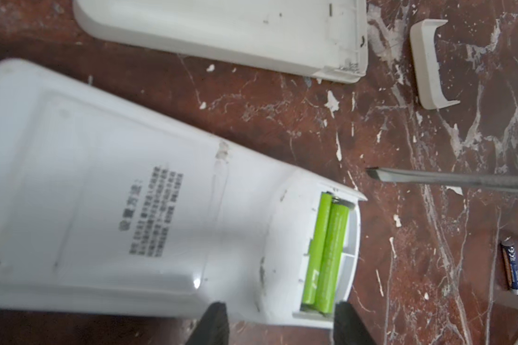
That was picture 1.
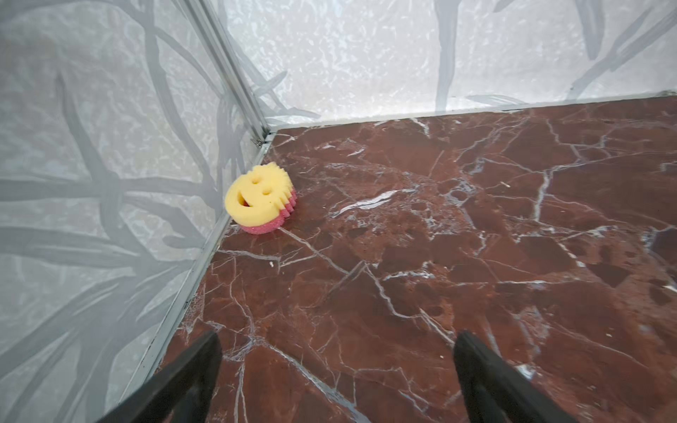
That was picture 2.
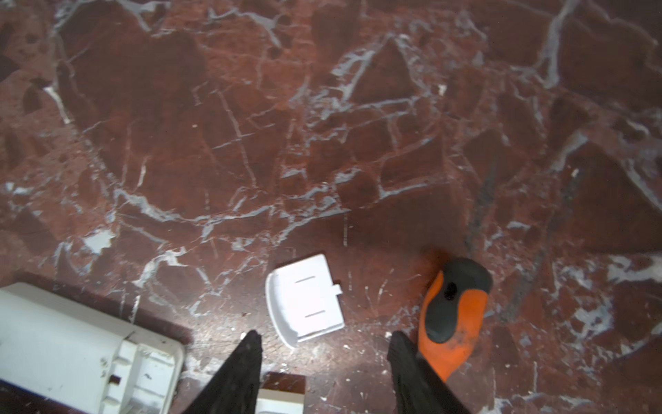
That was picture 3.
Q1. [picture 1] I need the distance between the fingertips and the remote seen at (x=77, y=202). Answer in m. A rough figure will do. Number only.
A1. 0.06

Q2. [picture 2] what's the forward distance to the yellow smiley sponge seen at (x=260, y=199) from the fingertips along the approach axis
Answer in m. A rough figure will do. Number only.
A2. 0.25

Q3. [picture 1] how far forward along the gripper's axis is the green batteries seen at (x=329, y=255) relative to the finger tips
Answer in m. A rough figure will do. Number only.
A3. 0.04

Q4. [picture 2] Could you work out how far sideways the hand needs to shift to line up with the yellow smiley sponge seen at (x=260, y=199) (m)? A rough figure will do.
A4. left 0.11

